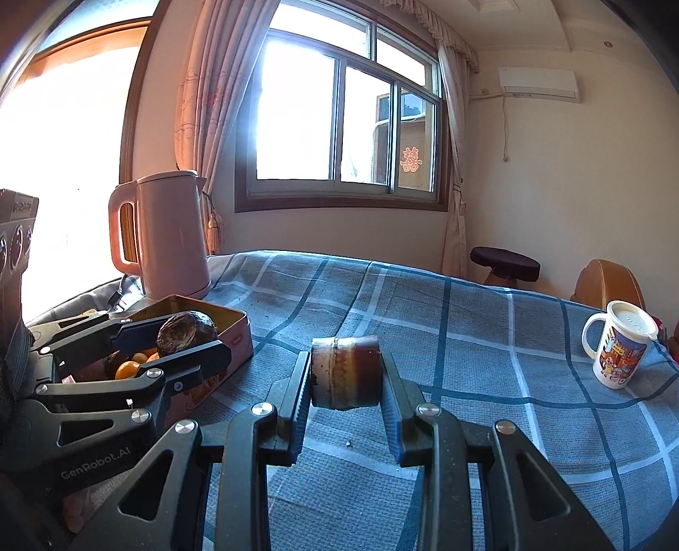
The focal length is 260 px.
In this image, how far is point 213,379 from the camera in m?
0.22

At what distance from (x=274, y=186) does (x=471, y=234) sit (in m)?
1.93

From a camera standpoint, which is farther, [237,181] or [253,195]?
[253,195]

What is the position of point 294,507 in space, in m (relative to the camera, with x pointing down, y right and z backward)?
(0.138, -0.031, -0.122)

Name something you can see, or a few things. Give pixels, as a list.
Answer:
- lid [634, 320]

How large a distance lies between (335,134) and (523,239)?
71.18 inches

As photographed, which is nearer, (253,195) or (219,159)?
(219,159)

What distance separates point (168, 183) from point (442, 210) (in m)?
2.21

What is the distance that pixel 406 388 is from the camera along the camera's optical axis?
9.0cm

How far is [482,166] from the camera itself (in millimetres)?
2012

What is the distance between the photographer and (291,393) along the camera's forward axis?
8.7 centimetres

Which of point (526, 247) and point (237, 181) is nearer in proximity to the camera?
point (237, 181)

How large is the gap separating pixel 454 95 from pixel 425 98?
0.27 metres

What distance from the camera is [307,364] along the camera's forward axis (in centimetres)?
10.7

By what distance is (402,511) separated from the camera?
0.12 m

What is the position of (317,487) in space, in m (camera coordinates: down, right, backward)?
(0.131, -0.017, -0.139)

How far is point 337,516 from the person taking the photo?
0.12 meters

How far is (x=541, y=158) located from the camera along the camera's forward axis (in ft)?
5.05
